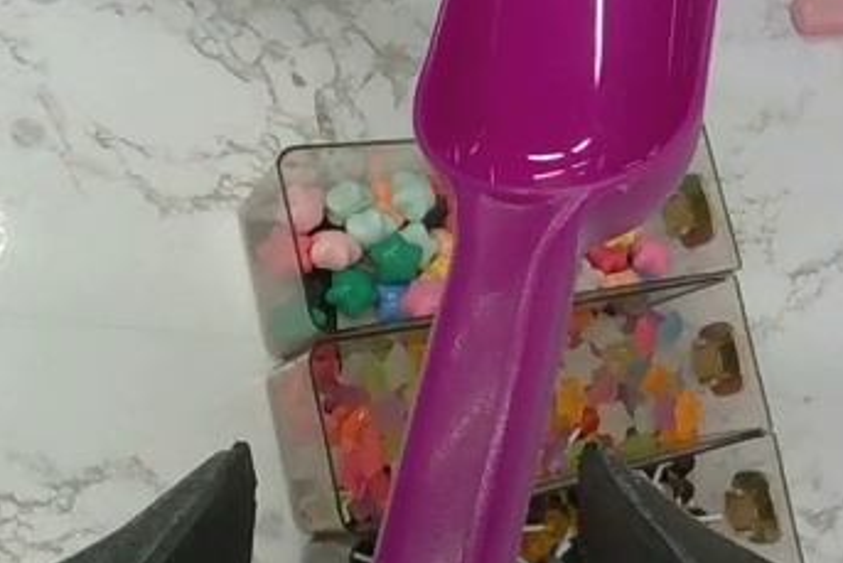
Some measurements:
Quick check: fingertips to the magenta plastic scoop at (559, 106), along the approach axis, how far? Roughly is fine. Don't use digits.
ninety-six millimetres
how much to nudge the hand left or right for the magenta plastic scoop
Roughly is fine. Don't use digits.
right thirty-two millimetres
